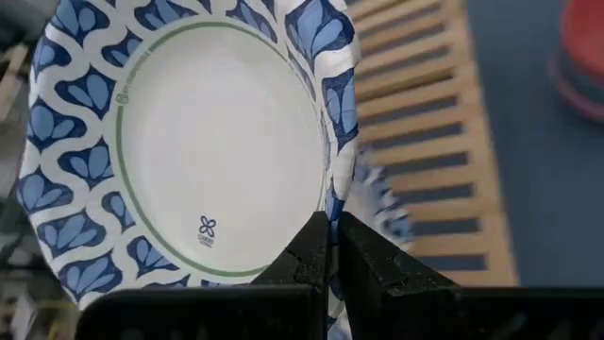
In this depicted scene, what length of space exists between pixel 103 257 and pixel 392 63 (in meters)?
0.317

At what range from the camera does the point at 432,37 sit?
32.2 centimetres

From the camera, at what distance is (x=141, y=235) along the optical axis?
0.592 feet

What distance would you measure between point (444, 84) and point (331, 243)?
268 mm

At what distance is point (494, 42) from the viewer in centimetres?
45.0

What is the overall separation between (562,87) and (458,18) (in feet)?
0.431

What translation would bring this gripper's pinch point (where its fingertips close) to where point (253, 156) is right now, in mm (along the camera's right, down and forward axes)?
(-38, -28, 55)

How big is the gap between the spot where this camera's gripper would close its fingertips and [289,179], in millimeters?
52

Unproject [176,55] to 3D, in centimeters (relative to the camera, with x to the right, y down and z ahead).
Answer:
(-7.2, -6.6, 17.1)

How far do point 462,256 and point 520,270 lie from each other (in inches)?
6.99

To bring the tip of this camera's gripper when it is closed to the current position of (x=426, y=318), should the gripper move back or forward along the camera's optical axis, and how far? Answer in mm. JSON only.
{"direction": "back", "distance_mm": 67}

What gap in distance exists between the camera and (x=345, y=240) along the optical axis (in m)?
0.086

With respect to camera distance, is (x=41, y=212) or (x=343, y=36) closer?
(x=343, y=36)

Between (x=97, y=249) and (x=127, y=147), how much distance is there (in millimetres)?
61

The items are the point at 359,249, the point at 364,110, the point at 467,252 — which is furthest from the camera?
the point at 364,110

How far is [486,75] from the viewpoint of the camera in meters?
0.443

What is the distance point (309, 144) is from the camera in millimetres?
149

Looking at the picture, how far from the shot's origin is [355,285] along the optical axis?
78 millimetres

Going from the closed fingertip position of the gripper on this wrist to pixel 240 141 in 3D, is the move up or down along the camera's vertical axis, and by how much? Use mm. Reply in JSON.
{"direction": "up", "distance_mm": 36}

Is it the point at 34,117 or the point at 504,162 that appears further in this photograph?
the point at 504,162

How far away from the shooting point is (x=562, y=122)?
1.230ft

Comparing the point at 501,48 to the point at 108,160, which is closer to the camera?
the point at 108,160

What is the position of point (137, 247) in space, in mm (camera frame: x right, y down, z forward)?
(-97, 44, 176)

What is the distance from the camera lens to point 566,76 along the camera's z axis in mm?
303

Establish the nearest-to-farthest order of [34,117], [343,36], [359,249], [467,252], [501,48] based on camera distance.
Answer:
1. [359,249]
2. [343,36]
3. [34,117]
4. [467,252]
5. [501,48]

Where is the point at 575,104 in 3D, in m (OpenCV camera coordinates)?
(0.282, -0.072, 0.315)

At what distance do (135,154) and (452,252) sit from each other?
24.0 centimetres
